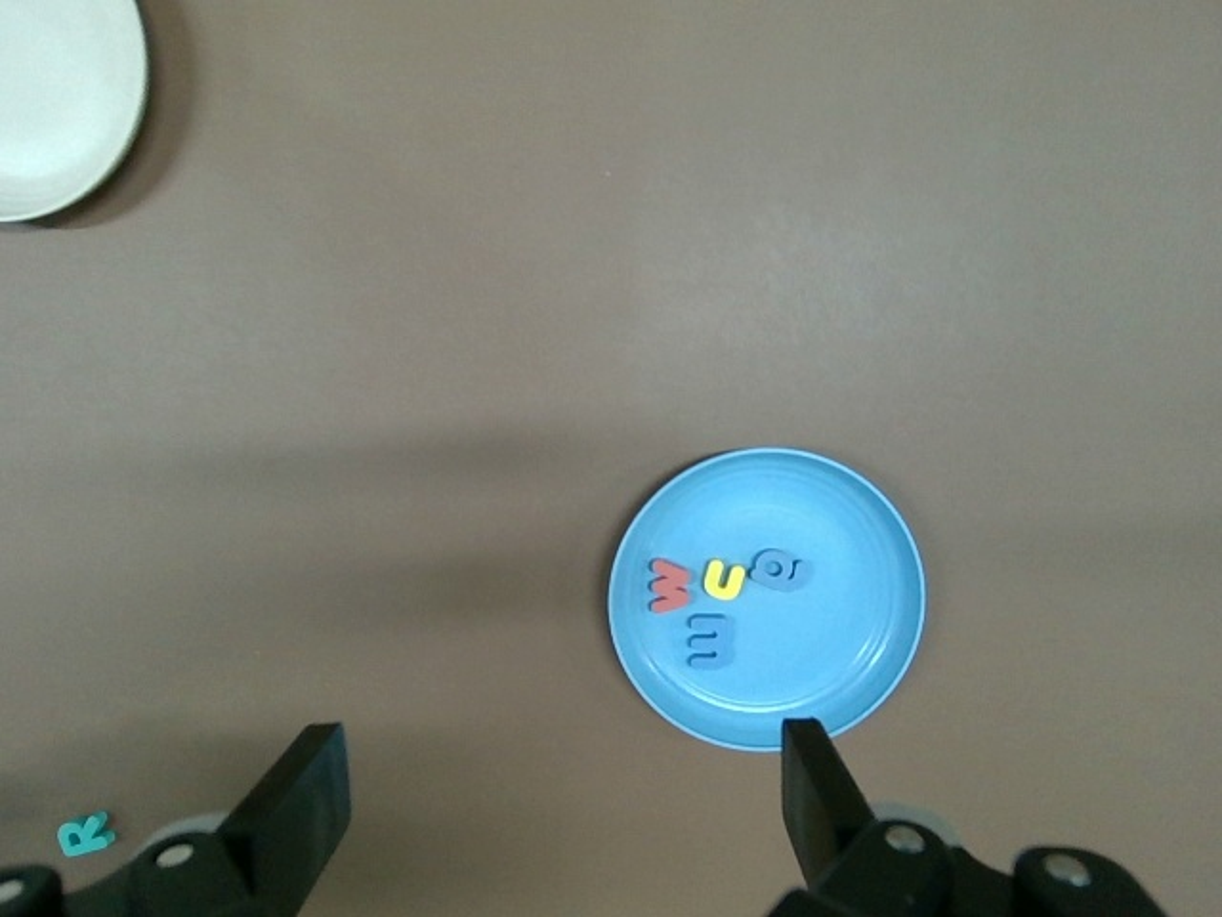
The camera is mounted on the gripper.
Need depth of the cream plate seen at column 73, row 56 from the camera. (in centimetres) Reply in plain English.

Around 46.0cm.

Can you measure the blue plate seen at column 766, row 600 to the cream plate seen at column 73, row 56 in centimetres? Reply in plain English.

roughly 55.8cm

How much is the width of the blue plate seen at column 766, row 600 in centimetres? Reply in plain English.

Roughly 19.7cm.

